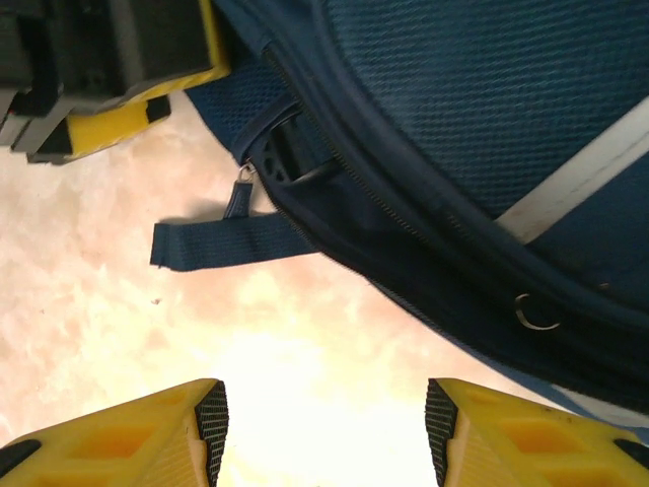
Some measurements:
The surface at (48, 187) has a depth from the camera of 26.1 cm.
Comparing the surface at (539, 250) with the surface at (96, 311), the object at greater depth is the surface at (96, 311).
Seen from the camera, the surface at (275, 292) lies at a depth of 21.2 cm.
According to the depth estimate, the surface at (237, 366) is 21.5 cm from the camera.
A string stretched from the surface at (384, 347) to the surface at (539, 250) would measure 11.0 cm.
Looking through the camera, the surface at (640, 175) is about 8.3 cm away.
